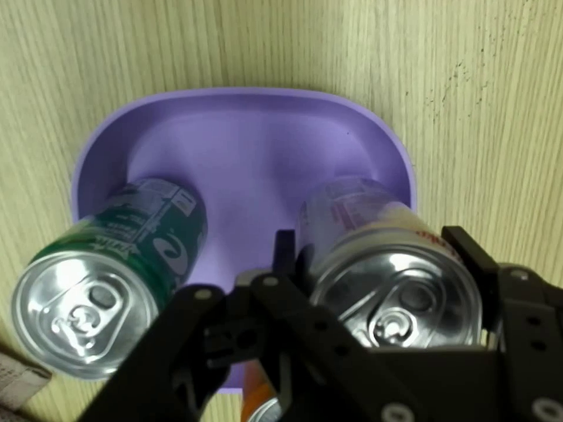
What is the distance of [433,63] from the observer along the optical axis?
9.13 inches

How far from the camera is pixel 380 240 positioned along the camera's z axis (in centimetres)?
13.3

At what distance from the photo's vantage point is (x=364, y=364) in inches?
3.23

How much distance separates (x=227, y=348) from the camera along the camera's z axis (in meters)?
0.116

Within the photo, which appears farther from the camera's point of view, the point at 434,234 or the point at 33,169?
the point at 33,169

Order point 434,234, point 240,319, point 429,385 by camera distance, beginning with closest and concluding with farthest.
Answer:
point 429,385
point 240,319
point 434,234

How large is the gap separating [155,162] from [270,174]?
6.6cm

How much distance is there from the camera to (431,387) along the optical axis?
85 mm

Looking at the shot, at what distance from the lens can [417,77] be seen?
0.234m

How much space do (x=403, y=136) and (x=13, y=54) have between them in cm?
21.4

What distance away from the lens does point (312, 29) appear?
22.6cm

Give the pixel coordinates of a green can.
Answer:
[88,305]

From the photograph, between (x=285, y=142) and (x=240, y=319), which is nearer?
(x=240, y=319)

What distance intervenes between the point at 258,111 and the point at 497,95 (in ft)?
0.437

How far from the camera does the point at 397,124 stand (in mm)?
243

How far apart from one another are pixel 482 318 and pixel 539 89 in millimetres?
167

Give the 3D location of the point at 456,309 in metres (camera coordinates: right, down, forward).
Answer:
(0.054, 0.030, 0.132)

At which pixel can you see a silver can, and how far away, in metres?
(398,293), 0.132 metres

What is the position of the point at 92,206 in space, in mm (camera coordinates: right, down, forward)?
(-102, -3, 234)
